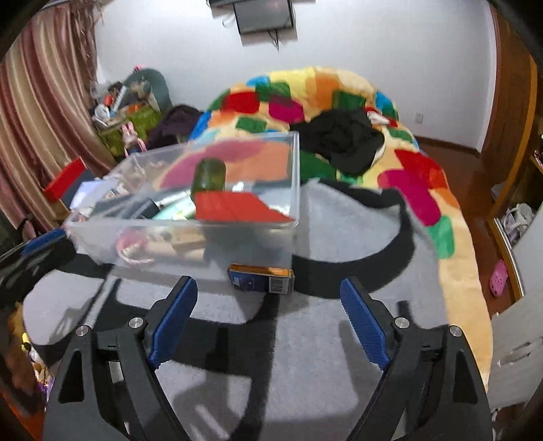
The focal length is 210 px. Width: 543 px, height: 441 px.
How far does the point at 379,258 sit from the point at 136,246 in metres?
0.222

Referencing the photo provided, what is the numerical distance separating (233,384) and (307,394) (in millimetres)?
50

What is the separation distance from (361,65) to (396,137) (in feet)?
3.758

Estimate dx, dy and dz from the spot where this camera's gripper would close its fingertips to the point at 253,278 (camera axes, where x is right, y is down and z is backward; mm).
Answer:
(-11, 4, -26)

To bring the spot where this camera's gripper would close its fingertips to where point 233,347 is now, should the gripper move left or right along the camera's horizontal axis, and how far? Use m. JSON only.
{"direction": "left", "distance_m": 0.026}

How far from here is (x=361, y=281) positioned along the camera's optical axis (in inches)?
6.40

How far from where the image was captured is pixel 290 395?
0.105 metres

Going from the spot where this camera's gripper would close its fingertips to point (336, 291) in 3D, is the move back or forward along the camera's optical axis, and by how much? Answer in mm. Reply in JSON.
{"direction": "forward", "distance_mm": 31}

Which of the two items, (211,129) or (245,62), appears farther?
(245,62)

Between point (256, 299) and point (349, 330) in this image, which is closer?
point (349, 330)

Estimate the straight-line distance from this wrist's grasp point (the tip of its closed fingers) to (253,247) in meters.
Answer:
0.026

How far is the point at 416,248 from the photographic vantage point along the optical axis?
0.172 metres

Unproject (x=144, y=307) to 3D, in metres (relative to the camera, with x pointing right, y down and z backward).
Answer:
(-0.116, 0.078, -0.164)

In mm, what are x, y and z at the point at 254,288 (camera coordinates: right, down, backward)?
(-10, 51, -165)

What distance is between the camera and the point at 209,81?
1.392m

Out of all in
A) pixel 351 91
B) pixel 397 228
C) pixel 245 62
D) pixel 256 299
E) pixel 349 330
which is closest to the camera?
pixel 349 330

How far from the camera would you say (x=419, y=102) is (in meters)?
1.206

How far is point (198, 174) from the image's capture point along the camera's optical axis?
244mm

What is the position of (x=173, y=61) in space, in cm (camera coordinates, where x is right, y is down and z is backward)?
(-78.4, -138.0, -123.2)

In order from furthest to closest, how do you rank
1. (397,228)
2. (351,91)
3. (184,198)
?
(351,91) > (184,198) > (397,228)

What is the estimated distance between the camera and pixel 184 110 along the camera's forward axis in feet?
2.966

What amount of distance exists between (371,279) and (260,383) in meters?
0.123

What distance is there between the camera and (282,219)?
0.122 m

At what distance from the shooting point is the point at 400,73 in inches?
42.33

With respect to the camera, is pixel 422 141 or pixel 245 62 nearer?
pixel 245 62

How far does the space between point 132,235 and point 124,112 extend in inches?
69.23

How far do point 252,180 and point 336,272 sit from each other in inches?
6.53
